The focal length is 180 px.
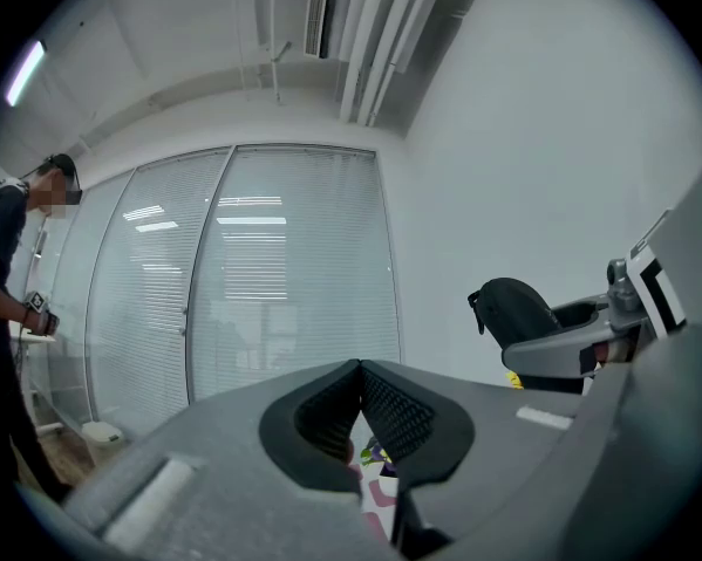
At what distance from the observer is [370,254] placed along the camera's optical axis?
0.934m

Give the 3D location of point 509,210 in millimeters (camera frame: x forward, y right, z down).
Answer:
(501, 598, -268)

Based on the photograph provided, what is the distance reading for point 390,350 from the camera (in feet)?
2.678

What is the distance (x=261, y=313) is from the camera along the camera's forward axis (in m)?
0.768

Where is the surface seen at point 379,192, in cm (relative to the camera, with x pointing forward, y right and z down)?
(106.6, 17.9, -57.3)

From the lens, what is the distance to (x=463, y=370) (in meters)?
0.722

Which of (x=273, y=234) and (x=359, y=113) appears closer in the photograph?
(x=273, y=234)

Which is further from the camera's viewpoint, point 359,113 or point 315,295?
point 359,113

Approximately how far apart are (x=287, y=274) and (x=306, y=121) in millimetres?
1316

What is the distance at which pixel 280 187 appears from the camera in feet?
3.143

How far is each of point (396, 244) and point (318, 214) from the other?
1.542 ft

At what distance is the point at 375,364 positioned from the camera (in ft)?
0.321

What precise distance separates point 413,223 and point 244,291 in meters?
1.002

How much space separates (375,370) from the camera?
0.301 feet

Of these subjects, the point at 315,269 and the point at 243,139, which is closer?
the point at 315,269

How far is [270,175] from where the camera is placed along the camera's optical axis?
0.973 metres

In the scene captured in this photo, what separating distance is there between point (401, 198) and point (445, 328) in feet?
2.755

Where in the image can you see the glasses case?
(518,310)
